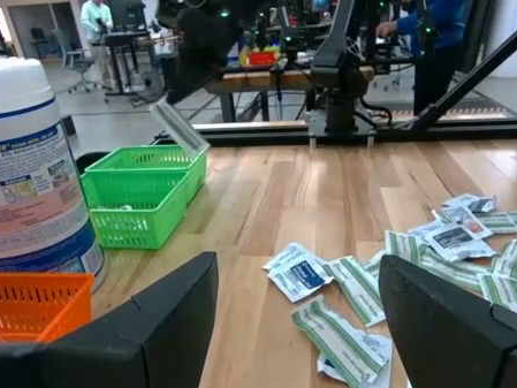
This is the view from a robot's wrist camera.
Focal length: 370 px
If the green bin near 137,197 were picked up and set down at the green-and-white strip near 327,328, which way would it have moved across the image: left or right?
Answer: right
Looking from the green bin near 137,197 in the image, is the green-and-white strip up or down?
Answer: down
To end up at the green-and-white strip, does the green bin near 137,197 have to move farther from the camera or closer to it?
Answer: closer
